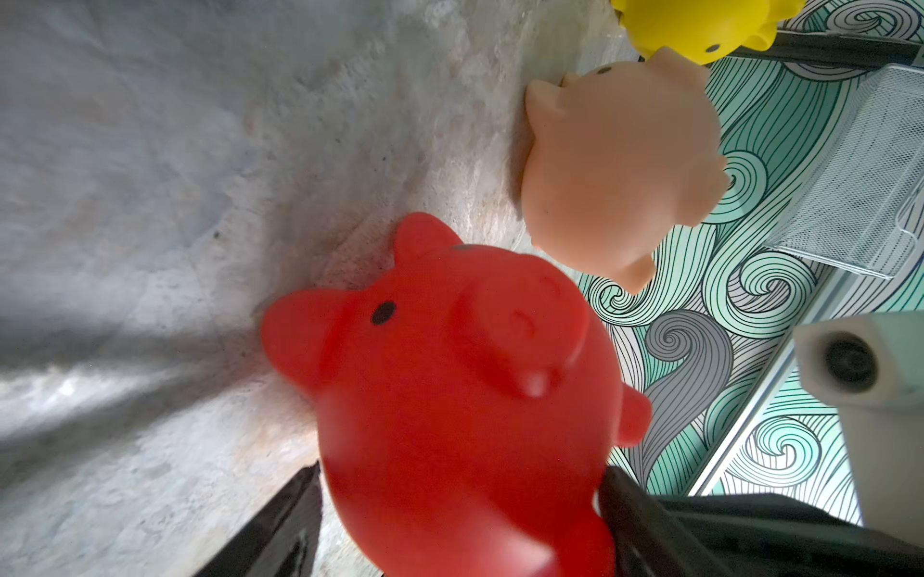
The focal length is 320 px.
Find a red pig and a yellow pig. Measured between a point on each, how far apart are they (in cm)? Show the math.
Red pig: at (450, 390), depth ~ 7.7 cm
Yellow pig: at (700, 24), depth ~ 21.4 cm
Difference in the image plane ~ 25.0 cm
Depth difference = 21.4 - 7.7 = 13.7 cm
Distance = sqrt(difference in the image plane**2 + depth difference**2) = sqrt(25.0**2 + 13.7**2) = 28.5 cm
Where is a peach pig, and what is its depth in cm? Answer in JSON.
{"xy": [615, 165], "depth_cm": 16.7}
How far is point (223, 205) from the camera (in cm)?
7.8
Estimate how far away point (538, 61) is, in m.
0.178
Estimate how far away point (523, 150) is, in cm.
20.6
